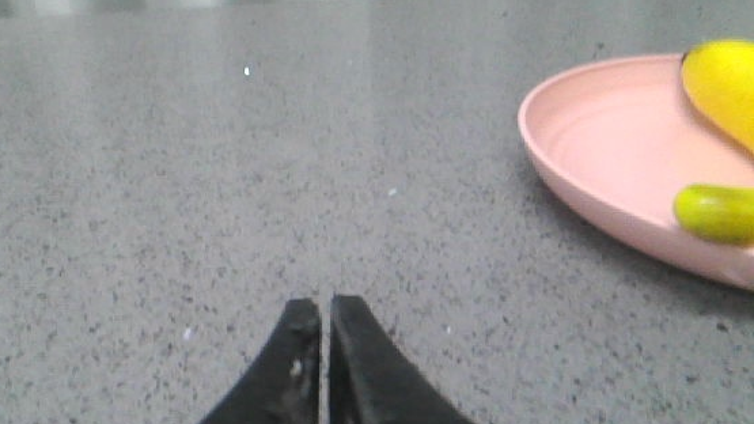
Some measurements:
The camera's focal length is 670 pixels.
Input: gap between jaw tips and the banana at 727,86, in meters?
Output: 0.292 meters
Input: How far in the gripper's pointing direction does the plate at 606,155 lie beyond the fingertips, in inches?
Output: 8.2 inches
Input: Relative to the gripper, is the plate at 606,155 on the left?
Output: no
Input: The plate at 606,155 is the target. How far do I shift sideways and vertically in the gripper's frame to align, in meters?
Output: 0.140 meters right, then 0.027 meters down
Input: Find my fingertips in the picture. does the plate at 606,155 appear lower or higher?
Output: higher
